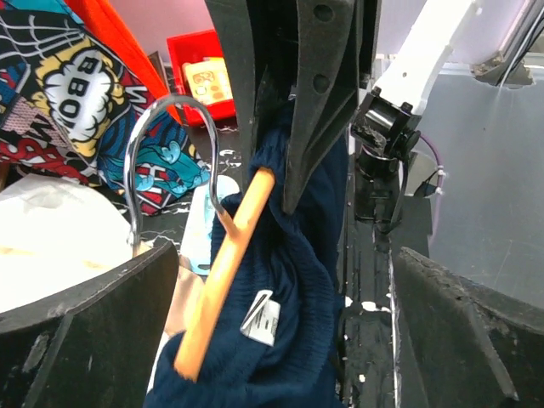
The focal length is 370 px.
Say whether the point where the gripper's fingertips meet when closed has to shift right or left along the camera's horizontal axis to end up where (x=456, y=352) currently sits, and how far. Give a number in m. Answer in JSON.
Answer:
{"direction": "right", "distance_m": 0.043}

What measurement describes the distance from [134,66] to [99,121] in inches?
4.38

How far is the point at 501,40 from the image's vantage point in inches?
26.37

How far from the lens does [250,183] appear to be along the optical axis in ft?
0.659

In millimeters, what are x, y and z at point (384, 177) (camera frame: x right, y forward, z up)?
(176, 564, 41)

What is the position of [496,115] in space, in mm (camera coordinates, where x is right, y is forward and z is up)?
(410, 648, 162)

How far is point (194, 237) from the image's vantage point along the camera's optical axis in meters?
0.544

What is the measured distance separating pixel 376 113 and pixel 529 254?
302 millimetres

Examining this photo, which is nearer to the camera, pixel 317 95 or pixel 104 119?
pixel 317 95

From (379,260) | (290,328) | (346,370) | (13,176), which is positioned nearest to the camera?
(290,328)

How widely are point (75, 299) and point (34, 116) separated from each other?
0.527m

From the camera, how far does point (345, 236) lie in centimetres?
53.6

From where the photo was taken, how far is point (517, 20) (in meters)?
0.626

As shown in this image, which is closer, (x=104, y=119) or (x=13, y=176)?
(x=104, y=119)

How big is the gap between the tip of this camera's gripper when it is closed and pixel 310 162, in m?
0.070

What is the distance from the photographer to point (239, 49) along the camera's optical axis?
16.8cm

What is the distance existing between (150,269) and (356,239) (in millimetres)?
442

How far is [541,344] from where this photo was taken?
6.0 centimetres

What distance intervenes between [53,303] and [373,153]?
0.479m

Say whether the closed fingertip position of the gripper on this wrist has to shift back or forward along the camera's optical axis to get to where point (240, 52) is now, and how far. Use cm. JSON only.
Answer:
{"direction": "forward", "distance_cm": 2.0}

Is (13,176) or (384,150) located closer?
(384,150)

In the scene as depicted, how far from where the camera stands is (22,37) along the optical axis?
375mm

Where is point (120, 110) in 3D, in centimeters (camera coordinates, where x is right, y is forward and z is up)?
(-19.1, 47.3, 11.9)

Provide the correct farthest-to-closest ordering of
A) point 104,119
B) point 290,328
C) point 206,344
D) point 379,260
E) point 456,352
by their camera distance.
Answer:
point 379,260 > point 104,119 > point 290,328 > point 206,344 > point 456,352

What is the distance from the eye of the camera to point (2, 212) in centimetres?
46.9

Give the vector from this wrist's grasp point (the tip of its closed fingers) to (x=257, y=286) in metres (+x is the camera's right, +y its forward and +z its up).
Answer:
(-0.013, 0.097, -0.036)

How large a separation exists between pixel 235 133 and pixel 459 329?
59.6 cm
